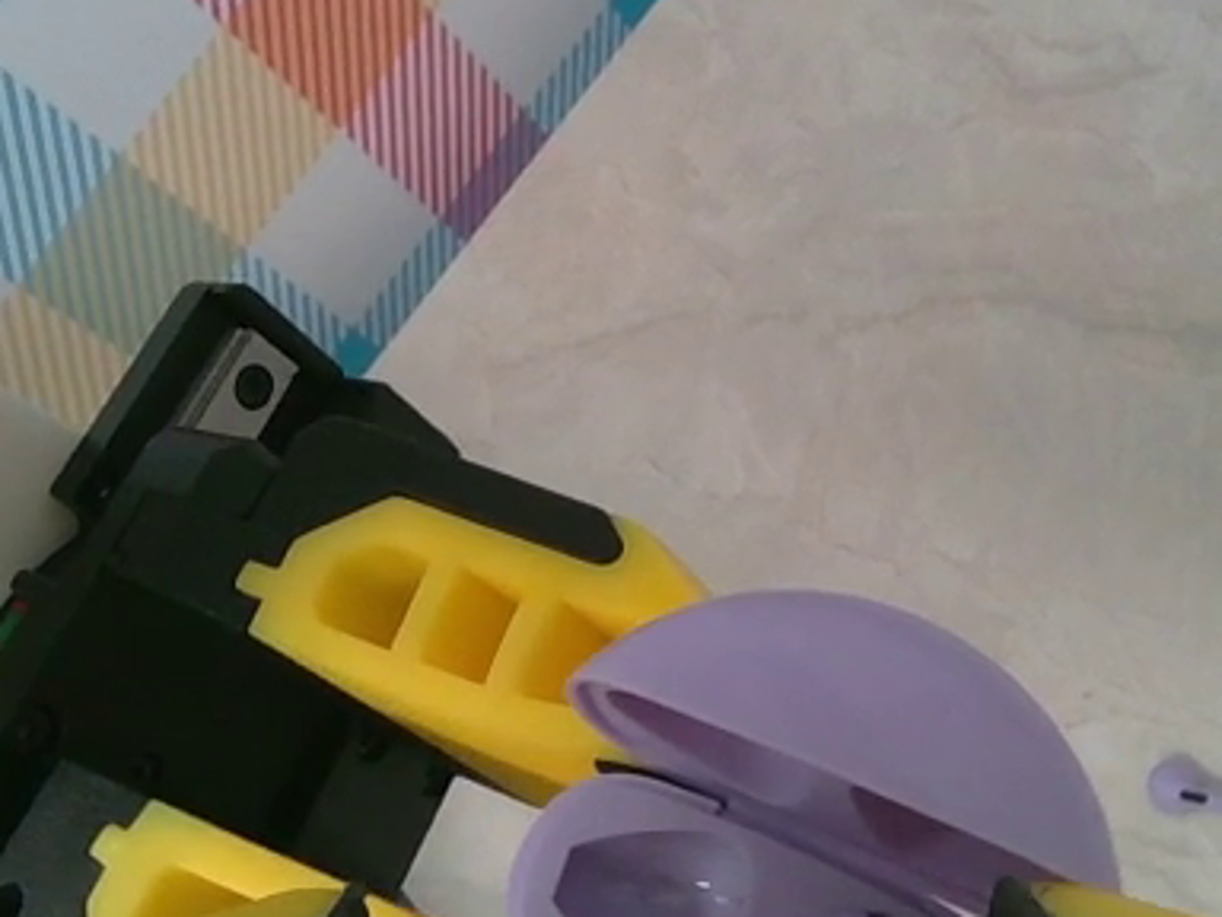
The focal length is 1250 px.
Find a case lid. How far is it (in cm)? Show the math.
Position in the image: (835, 714)
Edges: (633, 631), (1107, 842)
Size in the image = √((1107 − 633)² + (842 − 631)²) = 519 px
True size ≈ 3.9 cm
Distance = focal length × true size / size in the image = 1250 × 3.9 / 519 = 9.4 cm
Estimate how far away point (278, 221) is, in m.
0.720
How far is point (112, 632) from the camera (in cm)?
13.7
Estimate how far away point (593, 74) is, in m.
0.807
